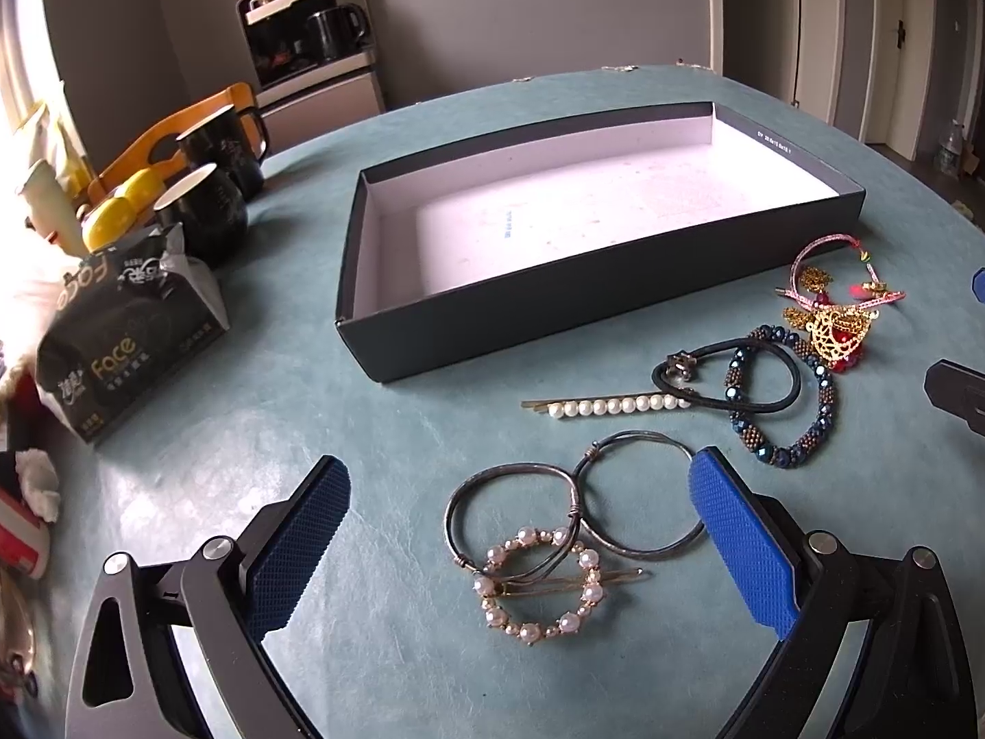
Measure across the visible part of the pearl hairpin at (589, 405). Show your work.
Actual size: about 6.1 cm
Opposite edges: (531, 410), (686, 399)
Size in pixels = sqrt((686 - 531)^2 + (410 - 399)^2) = 155 px
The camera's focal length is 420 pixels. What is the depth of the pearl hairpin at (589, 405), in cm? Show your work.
Depth = focal length * actual size / size in pixels = 420 * 6.1 / 155 = 16.5 cm
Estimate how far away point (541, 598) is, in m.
0.12
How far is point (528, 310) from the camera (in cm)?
17.6
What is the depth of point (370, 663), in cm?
10.3
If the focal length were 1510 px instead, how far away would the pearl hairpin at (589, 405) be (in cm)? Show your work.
Depth = focal length * actual size / size in pixels = 1510 * 6.1 / 155 = 59.4 cm
